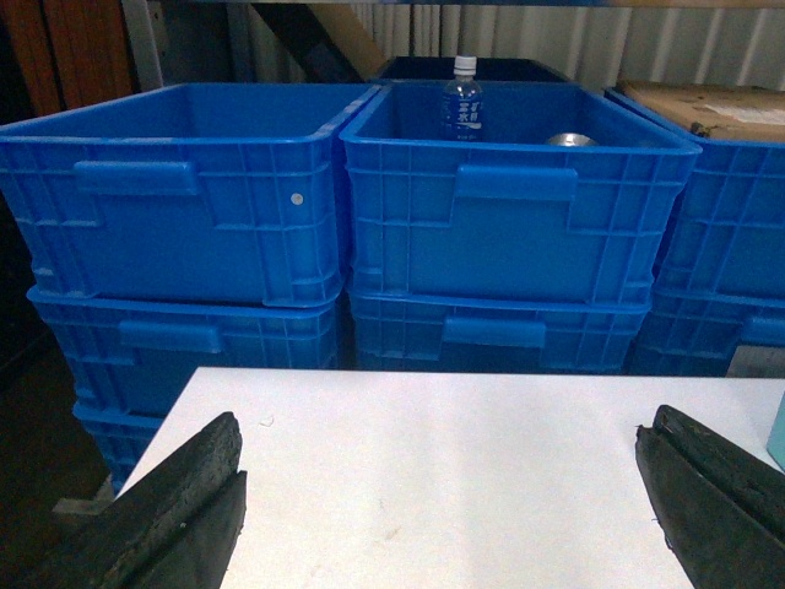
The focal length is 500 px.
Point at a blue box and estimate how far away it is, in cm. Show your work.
Location: (508, 217)
Opposite edges: (353, 184), (674, 197)
Apparent size = sqrt((674 - 353)**2 + (197 - 184)**2) = 321 px
Real size ~ 29.0 cm
Distance from the camera = focal length * real size / apparent size = 500 * 29.0 / 321 = 45.2 cm
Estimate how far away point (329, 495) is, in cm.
36.6
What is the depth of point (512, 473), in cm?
38.4
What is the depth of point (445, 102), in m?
0.71
